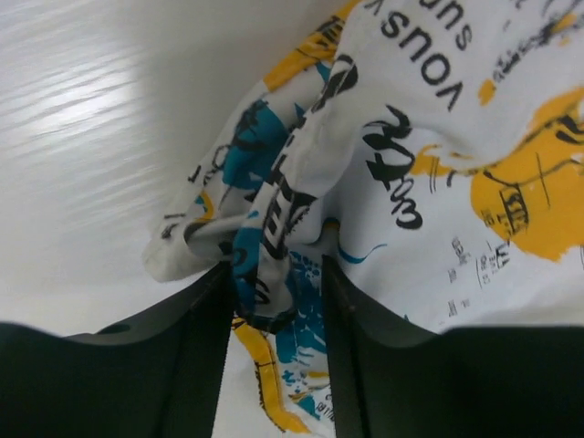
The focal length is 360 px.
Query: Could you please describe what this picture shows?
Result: Two dark gripper fingers are at a crumpled white fabric-like item printed with yellow, blue and black designs and lettering, lying on a pale, shiny surface.
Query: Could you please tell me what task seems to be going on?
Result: Gripping or handling printed cloth
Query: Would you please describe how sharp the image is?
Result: Somewhat blurry and soft
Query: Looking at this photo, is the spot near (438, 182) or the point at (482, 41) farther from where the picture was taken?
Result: The spot near (438, 182)
